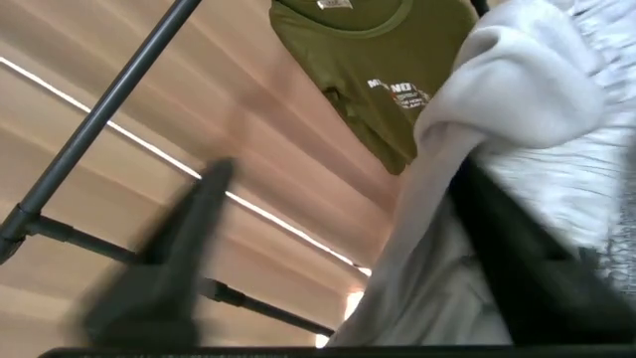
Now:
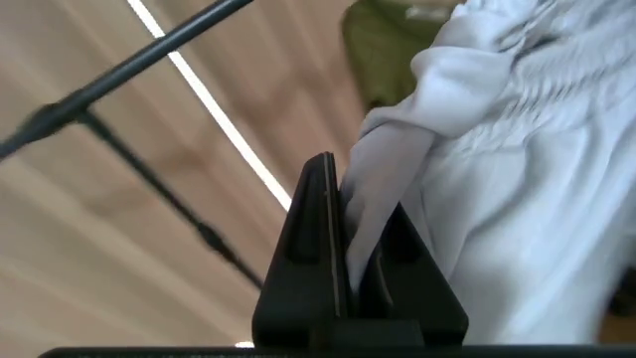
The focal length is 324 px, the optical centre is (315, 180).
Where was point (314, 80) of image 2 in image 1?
[258, 99]
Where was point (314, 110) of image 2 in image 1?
[270, 128]
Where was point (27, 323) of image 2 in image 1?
out of view
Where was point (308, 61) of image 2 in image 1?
[245, 83]
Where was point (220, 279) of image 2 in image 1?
[244, 321]
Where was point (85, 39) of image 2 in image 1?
[17, 145]
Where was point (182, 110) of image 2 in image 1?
[141, 176]
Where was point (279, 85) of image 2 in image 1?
[226, 116]
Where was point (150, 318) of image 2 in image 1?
out of view
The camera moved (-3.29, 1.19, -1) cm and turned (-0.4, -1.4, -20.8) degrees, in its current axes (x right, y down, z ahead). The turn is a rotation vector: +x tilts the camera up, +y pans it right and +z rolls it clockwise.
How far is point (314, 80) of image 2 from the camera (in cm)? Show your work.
Same point in image 1: (258, 99)
Lens distortion: small
Corrected for the turn = (258, 99) rotated by (0.4, 1.4, 20.8) degrees = (299, 83)
Disparity in x = 299 - 314 = -15 px
Pixels from centre = 299 - 315 = -16 px
Depth = (focal length × move right - pixels from centre × move ahead) / disparity = (324 × (-3.29) - (-16) × (-1)) / (-15) = (-1065.96 - 16) / (-15) = -1081.96 / (-15) = 72.1 cm
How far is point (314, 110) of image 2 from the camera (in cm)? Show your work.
Same point in image 1: (270, 128)
Lens distortion: small
Corrected for the turn = (270, 128) rotated by (0.4, 1.4, 20.8) degrees = (300, 115)
Disparity in x = 300 - 314 = -14 px
Pixels from centre = 300 - 315 = -15 px
Depth = (focal length × move right - pixels from centre × move ahead) / disparity = (324 × (-3.29) - (-15) × (-1)) / (-14) = (-1065.96 - 15) / (-14) = -1080.96 / (-14) = 77.2 cm
